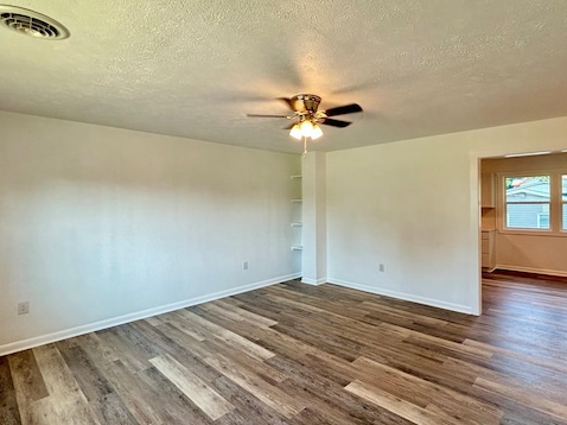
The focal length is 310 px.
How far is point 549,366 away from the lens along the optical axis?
256cm

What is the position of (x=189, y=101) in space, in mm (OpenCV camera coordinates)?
(-822, -994, 2880)

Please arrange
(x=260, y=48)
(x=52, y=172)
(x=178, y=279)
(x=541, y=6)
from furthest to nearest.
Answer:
(x=178, y=279), (x=52, y=172), (x=260, y=48), (x=541, y=6)

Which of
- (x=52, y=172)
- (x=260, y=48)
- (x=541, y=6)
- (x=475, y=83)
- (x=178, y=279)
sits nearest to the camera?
(x=541, y=6)

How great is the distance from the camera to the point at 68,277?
3787 millimetres

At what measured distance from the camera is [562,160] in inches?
213

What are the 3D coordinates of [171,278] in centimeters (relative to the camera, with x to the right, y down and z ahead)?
(-152, 90, 456)

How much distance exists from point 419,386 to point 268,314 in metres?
2.18

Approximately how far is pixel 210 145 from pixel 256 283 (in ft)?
7.86

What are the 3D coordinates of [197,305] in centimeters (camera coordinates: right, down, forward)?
(-120, 133, 469)

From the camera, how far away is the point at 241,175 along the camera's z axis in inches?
205

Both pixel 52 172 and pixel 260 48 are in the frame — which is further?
pixel 52 172

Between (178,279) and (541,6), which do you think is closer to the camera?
(541,6)

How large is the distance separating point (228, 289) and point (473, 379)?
3.61 m

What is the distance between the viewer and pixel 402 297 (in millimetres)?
4594

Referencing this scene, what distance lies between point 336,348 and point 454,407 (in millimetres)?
1227

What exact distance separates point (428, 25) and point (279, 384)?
2.71m

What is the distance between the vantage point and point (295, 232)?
6059mm

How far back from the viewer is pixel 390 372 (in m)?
2.67

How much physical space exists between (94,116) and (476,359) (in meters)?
4.51

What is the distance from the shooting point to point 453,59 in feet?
6.14

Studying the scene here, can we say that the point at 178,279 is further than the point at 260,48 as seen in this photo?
Yes

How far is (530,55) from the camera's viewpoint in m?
1.76
